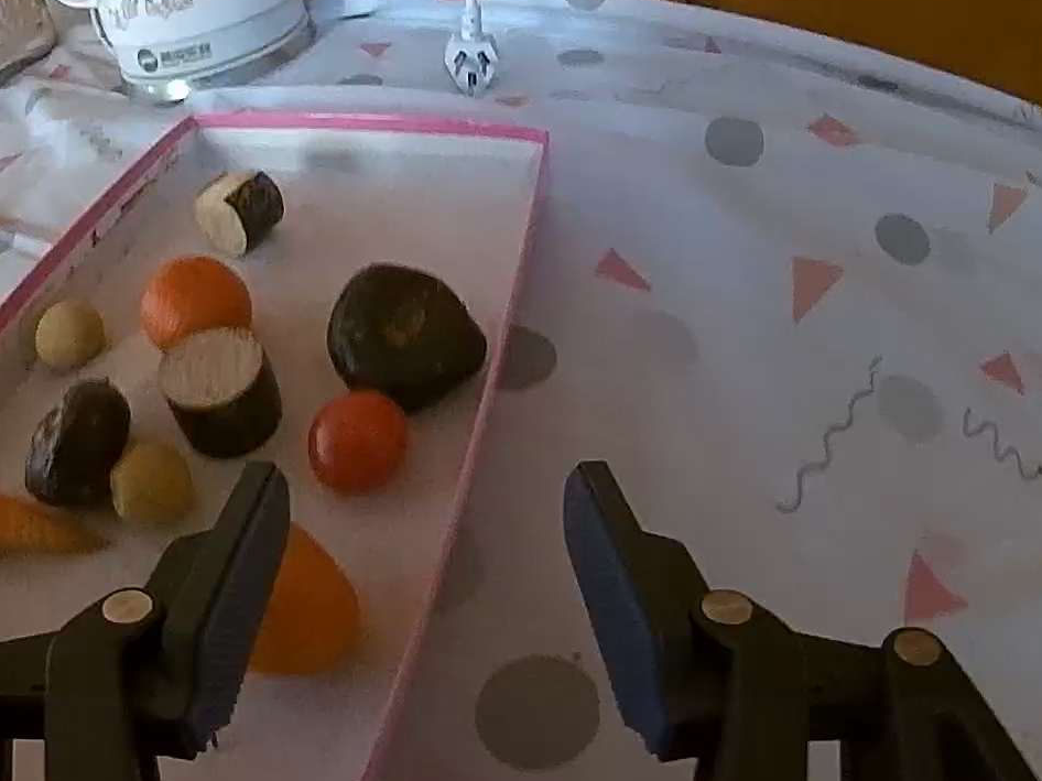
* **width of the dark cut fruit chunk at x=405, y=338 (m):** 0.04
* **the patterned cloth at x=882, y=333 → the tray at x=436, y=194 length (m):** 0.20
